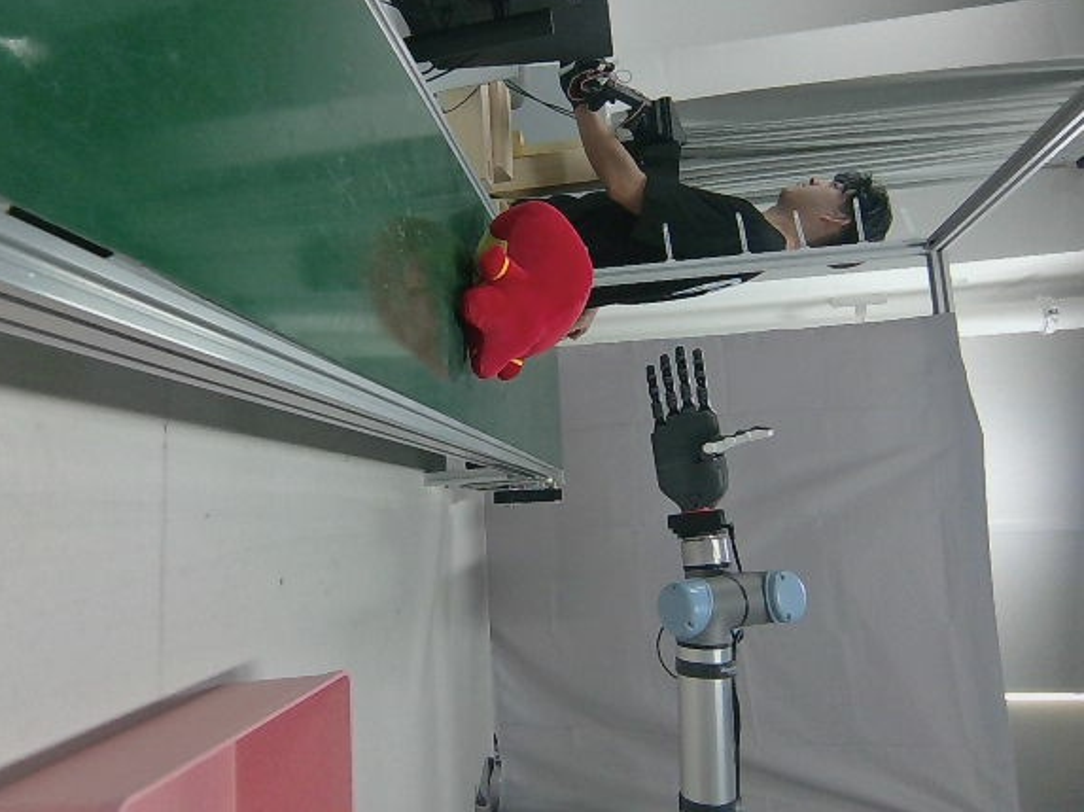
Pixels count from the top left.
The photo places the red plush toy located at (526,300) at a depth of 0.811 m.
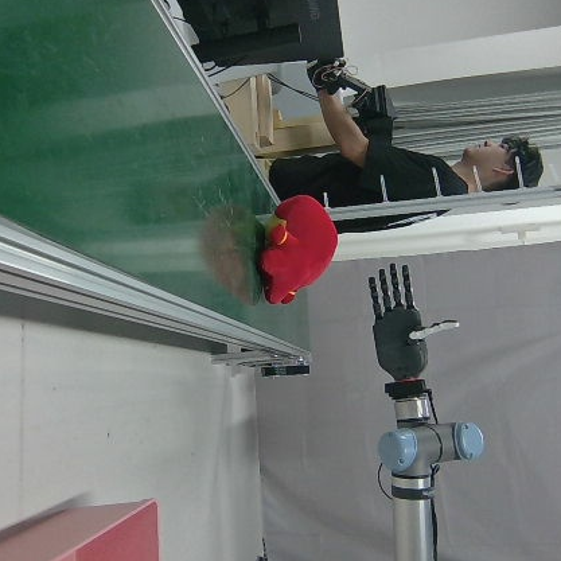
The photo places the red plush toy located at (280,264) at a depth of 0.941 m.
